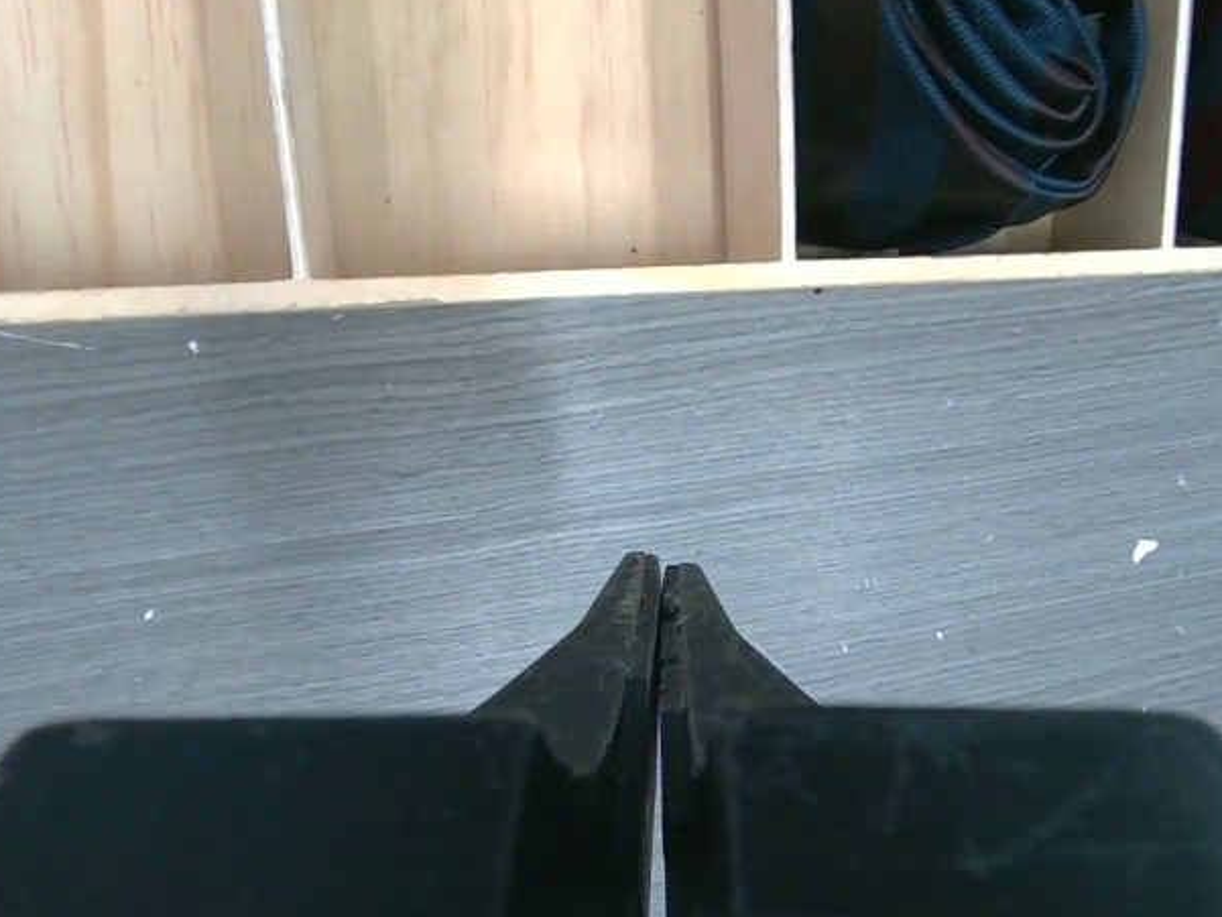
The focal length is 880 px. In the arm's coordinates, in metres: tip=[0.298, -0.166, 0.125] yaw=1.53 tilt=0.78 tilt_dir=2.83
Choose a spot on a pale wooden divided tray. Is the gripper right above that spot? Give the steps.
Pale wooden divided tray: at (116, 147)
Where the gripper would land: (565, 483)
Error right in the image ≈ -0.107 m
Error up in the image ≈ 0.087 m
Image right, in the arm's axes = (cos(yaw), sin(yaw)) = (cos(1.53), sin(1.53)) = (0.041, 0.999)
Image up, in the arm's axes = (-sin(yaw), cos(yaw)) = (-0.999, 0.041)
Move = error right × image right + error up × image up = -0.107 × (0.041, 0.999) + 0.087 × (-0.999, 0.041) = (-0.091, -0.103) m
Target = tip + move = (0.298, -0.166) + (-0.091, -0.103) = (0.207, -0.269) m
Length of the move = √((-0.091)² + (-0.103)²) = 0.137 m
Lined up (within 0.02 m)? 0.137 ≥ 0.02, so no
